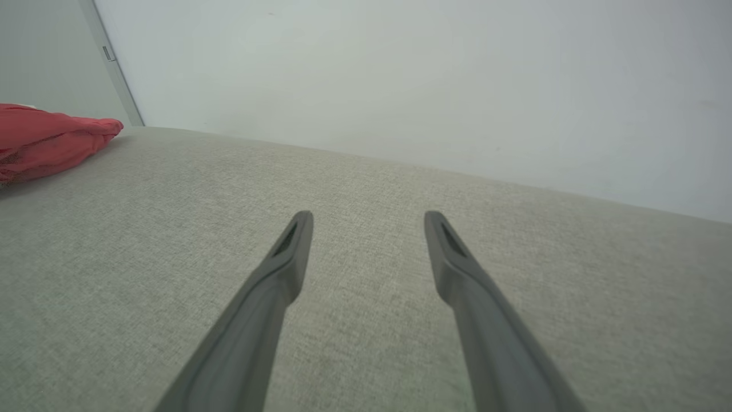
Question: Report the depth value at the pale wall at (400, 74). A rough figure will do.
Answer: About 464 mm.

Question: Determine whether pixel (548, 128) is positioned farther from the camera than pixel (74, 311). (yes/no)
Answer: yes

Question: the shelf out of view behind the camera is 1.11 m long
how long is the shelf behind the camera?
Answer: the shelf is 1.11 m long.

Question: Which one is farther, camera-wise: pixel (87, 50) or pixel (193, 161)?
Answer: It would be pixel (87, 50).

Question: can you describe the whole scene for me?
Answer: two grey gripper fingers reach in from the bottom over a wide, plain greyish surface that looks like carpet or fabric. a pale wall runs along the back, and there's some bunched-up red material on the left. the surface between the fingers is empty.

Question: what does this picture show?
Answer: it shows a gripper's two fingers over a mostly bare grey surface, with a pale wall behind and something red and crumpled off to the left.

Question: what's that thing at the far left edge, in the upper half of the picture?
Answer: some bunched-up red fabric

